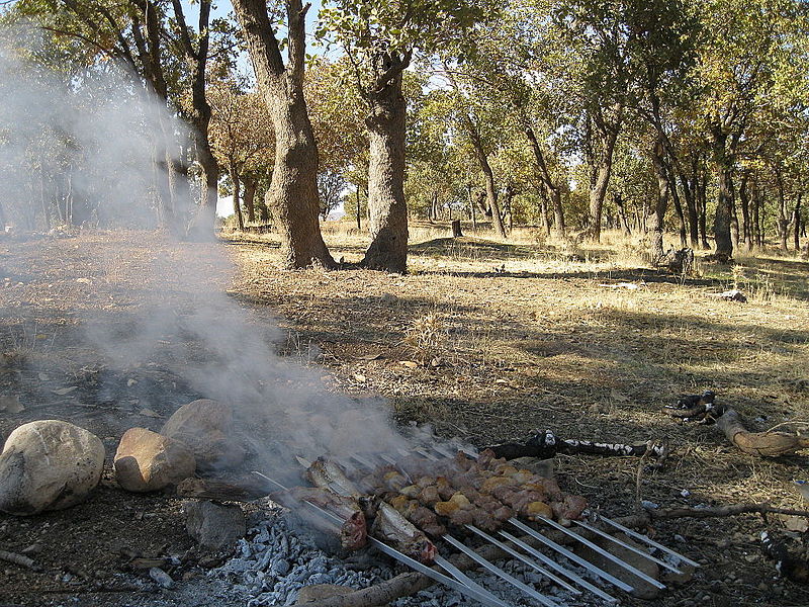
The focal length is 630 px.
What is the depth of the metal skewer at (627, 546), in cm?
225.0
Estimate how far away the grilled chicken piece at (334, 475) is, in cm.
269.4
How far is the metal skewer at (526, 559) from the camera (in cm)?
216.0
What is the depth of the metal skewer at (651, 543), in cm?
230.1
